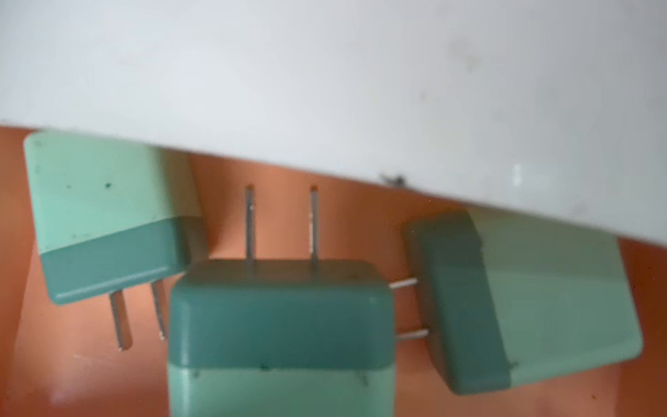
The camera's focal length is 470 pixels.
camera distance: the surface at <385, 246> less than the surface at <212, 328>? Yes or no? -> No
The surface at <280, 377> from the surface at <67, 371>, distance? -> 3.8 in
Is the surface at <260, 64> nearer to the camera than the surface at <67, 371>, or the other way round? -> The surface at <260, 64>
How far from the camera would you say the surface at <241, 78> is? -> 2.8 in
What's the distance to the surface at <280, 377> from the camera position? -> 3.2 in
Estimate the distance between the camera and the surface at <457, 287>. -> 4.7 in
